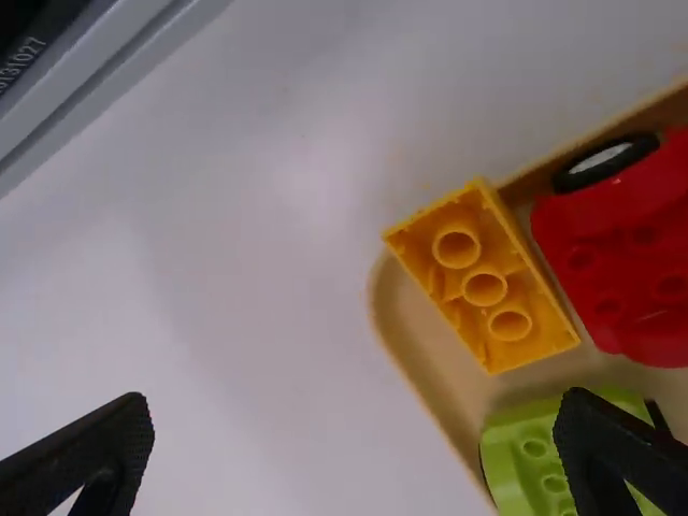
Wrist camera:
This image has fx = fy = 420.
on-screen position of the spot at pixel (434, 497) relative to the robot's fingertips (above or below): Below
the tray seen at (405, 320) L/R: Right
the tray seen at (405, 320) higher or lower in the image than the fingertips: Higher
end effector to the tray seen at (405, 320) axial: 6.5 cm
